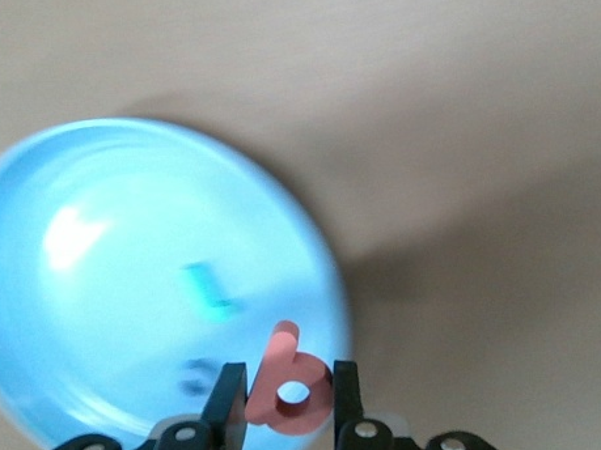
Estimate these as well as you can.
Input: Find the distance between the blue plate at (66, 272) and the camera. I need it in inches. No need to be exact.
Output: Roughly 11 inches.
Input: What's the camera depth reading for point (295, 340), in inches? No need to be exact.
Output: 6 inches, roughly.
Input: Tell me the distance from the camera to point (12, 11). I need it in inches. No need to be exact.
Output: Depth: 9 inches.
Input: Estimate the distance from the camera to point (401, 336). I need it in inches. No need to be exact.
Output: About 10 inches from the camera.
